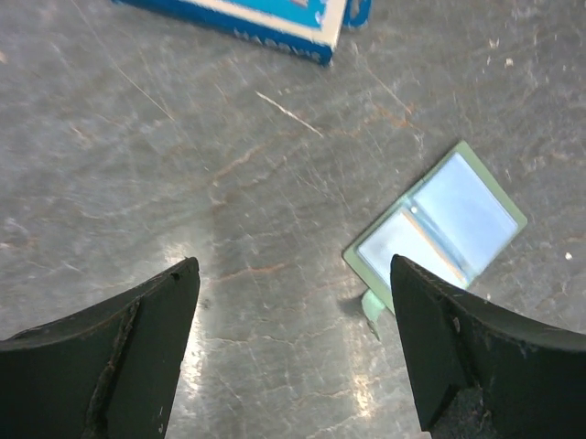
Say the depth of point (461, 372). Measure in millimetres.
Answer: I'd estimate 85 mm.
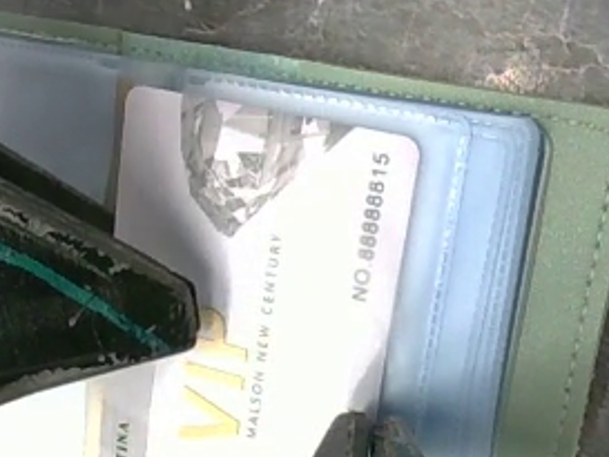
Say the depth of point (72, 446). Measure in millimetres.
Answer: I'd estimate 179 mm.
